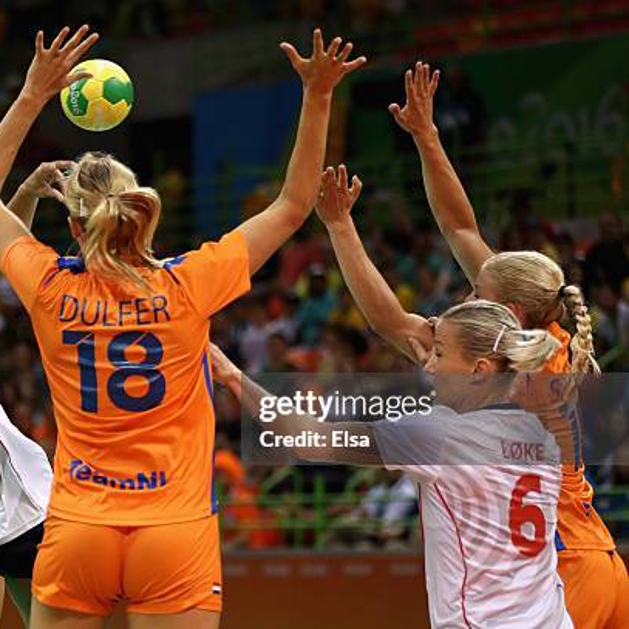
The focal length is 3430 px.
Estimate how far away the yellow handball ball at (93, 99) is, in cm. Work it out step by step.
Opposite edges: (60, 95), (134, 95)
Real size ~ 27.3 cm
Apparent size = 134 - 60 = 74 px
Depth = focal length * real size / apparent size = 3430 * 27.3 / 74 = 1265.4 cm
